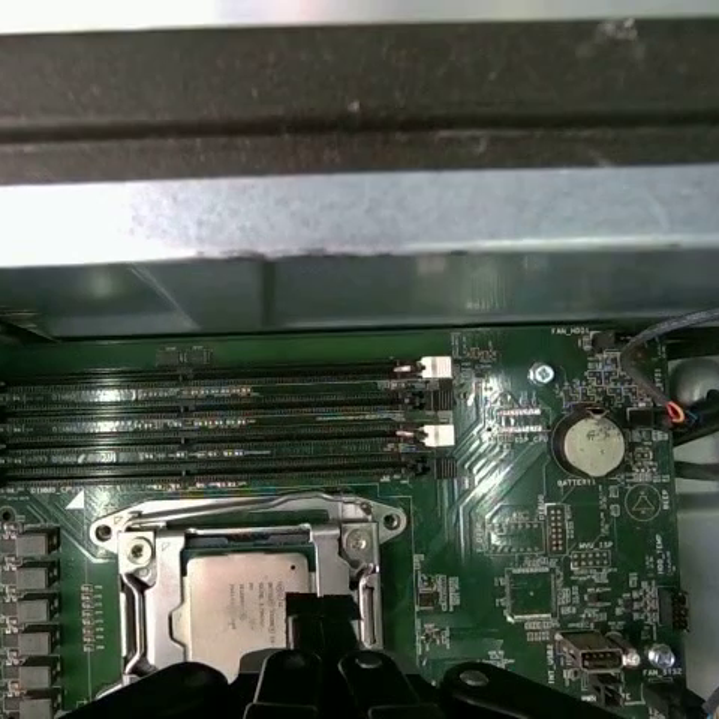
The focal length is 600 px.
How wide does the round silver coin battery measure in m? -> Roughly 0.023 m.
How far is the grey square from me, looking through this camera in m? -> Roughly 0.185 m.
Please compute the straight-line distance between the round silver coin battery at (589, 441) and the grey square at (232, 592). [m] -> Roughly 0.124 m.
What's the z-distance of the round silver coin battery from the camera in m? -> Roughly 0.191 m.
